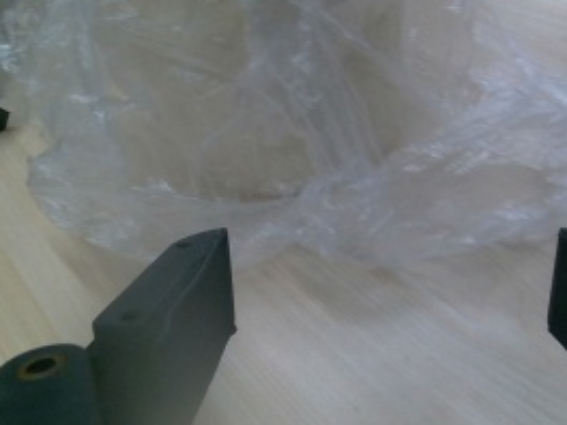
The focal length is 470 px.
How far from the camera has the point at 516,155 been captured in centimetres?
21.9

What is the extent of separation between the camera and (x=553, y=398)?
15.3 centimetres

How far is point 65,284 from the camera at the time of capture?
0.240 m

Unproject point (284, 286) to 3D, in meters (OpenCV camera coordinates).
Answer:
(0.001, 0.033, 0.210)

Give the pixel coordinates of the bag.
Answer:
[327,132]

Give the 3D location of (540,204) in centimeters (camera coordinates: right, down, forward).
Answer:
(12.0, -0.4, 20.4)

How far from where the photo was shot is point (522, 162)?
21.8 centimetres

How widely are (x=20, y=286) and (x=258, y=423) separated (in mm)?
143

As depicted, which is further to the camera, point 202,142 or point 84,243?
point 84,243

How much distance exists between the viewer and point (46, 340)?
8.71 inches

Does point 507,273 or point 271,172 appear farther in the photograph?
point 271,172

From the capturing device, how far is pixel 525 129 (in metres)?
0.225

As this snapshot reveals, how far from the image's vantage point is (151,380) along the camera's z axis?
0.070 m

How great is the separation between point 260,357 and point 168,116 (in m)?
0.107

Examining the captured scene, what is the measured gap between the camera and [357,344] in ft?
0.607

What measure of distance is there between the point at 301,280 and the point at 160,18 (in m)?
0.119

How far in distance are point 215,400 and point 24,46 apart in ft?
0.523

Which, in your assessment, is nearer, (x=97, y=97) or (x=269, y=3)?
(x=269, y=3)
